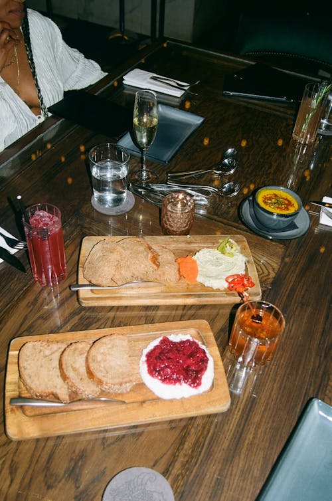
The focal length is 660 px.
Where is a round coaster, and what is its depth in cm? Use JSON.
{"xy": [138, 486], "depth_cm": 96.3}
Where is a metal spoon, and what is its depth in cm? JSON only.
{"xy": [212, 189], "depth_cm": 140.2}
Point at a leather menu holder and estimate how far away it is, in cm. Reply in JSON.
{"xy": [265, 84], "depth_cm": 173.0}
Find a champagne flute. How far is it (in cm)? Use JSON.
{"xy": [145, 129], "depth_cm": 136.5}
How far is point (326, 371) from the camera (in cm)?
110.9
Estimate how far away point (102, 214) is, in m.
1.339
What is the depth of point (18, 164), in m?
1.414
